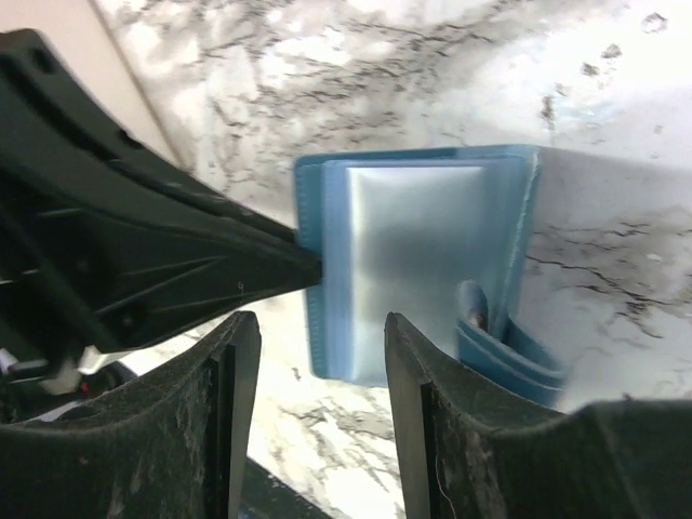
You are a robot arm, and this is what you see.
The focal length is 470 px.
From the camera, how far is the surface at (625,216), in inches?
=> About 6.0 inches from the camera.
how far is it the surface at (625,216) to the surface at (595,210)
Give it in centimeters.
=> Approximately 0.9 centimeters.
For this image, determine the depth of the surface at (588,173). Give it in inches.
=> Depth: 6.1 inches.
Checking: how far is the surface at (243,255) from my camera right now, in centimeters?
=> Somewhere near 16.2 centimeters.
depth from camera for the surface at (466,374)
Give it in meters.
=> It's roughly 0.093 meters from the lens.
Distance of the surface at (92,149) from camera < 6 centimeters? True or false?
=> false
